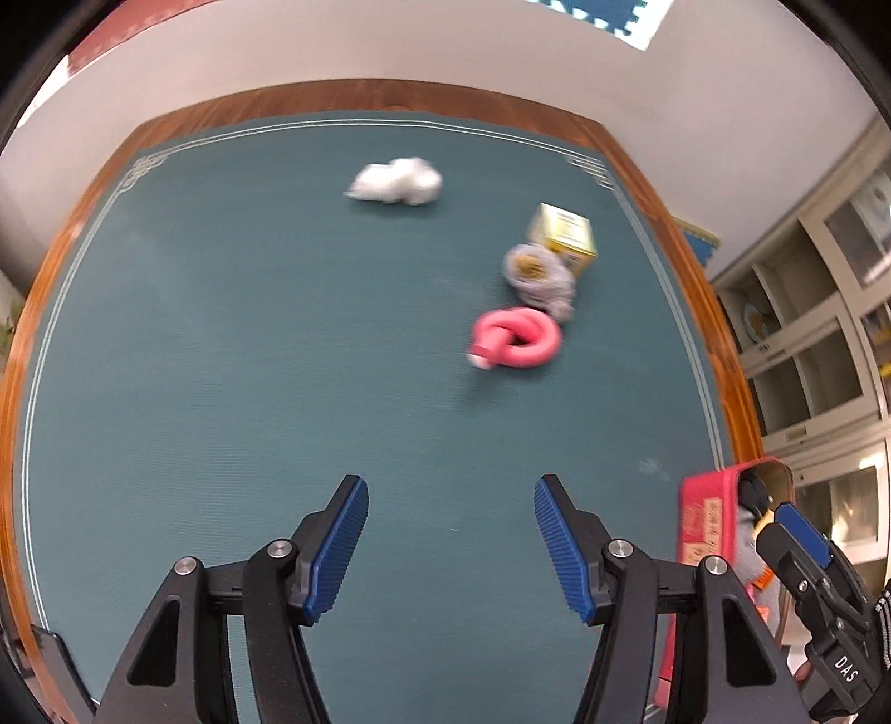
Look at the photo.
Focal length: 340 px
Query: Which way across the photo must the yellow box located at (x=566, y=237) be dragged so that it reaches the red container located at (x=705, y=518)? Answer right or left.
Result: Right.
Query: Which is it in the photo: is the pink knotted tube to the left or to the right of the red container located at (x=705, y=518)?
Result: Left.
Query: To put the white crumpled wad where the red container located at (x=705, y=518) is, should it go right or left in the photo?
Result: Right.
Query: In the image, should the white crumpled wad move up or down to reach the pink knotted tube?
Result: Down.
Query: The gripper's maximum opening is 2 centimetres. Is the pink knotted tube too wide to go between the fingers?
Result: Yes.
Query: Which way, up or down in the image, would the yellow box located at (x=566, y=237) have to slide to end up at the red container located at (x=705, y=518)?
Result: Down.
